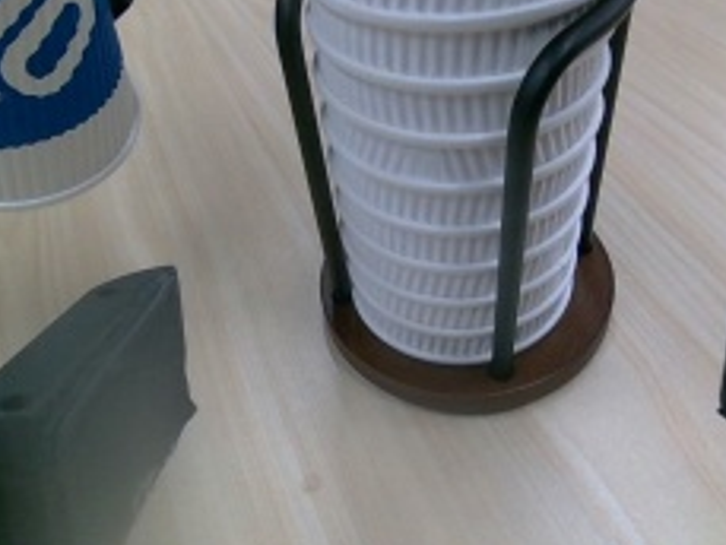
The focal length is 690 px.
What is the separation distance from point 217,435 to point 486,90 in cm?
14.9

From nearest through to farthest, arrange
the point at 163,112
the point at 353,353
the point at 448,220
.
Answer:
the point at 448,220
the point at 353,353
the point at 163,112

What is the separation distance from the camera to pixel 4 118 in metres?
0.177

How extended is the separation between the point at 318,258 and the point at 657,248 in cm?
13.5

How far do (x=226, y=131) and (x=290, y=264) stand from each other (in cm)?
9.9

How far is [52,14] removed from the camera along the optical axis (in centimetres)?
16.5

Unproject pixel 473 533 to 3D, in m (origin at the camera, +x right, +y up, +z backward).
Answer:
(0.033, -0.077, -0.204)

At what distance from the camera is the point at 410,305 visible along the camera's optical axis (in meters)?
0.211

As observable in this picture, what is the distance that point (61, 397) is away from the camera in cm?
6.7

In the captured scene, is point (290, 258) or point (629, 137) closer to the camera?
point (290, 258)

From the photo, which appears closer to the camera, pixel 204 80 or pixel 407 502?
pixel 407 502

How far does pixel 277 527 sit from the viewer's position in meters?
0.212

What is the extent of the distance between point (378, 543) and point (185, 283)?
0.430 feet

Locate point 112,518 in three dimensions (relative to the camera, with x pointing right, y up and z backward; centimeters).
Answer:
(-2.6, -2.6, -7.4)

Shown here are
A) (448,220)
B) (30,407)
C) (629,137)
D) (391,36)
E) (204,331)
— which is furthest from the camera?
(629,137)

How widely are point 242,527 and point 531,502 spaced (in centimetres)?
8.8

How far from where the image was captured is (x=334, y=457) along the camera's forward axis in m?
0.224

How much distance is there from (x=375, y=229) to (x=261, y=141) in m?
0.157

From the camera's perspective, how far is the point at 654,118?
31.6 cm

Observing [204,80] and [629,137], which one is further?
[204,80]

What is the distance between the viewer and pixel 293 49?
17.9 cm

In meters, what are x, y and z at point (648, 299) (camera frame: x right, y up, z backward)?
(0.106, -0.010, -0.250)

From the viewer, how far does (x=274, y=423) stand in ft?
0.771
